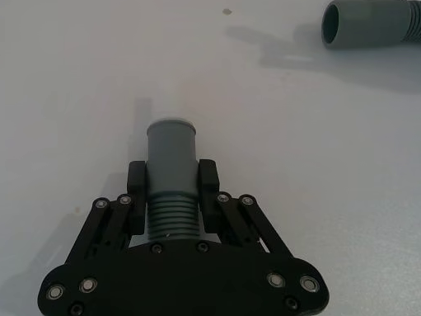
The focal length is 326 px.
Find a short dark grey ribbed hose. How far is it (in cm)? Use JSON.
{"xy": [171, 216], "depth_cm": 14.0}
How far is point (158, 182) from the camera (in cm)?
14.7
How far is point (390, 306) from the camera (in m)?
0.137
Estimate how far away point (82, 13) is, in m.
0.206
